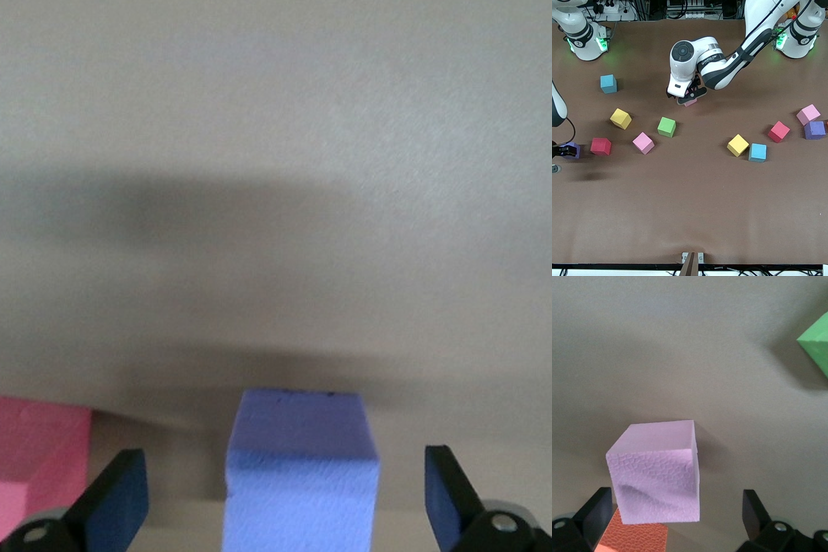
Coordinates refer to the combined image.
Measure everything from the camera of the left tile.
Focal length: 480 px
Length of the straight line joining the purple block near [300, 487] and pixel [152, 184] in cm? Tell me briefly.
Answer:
Close to 14.2 centimeters.
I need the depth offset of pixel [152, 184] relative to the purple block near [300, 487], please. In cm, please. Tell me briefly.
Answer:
By about 4.4 centimeters.
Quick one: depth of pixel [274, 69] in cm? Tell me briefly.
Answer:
20.4 centimeters or so.
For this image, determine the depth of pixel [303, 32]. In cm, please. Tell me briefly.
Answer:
20.0 centimeters, roughly.
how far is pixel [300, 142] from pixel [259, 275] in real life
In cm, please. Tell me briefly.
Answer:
Estimated: 6.3 centimeters.
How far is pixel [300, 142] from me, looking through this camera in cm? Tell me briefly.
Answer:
Close to 20.9 centimeters.
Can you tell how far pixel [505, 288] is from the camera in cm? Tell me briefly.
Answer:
21.7 centimeters, roughly.
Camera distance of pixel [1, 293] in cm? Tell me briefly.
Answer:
23.2 centimeters from the camera.
